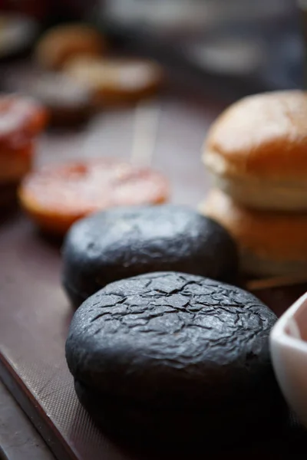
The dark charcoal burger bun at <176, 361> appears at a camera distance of 437 mm.
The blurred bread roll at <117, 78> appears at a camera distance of 934 mm.
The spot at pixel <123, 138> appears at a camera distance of 808 mm.
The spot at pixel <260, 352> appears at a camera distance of 446 mm.
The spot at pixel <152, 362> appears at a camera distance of 437 mm.
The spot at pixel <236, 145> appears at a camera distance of 555 mm.
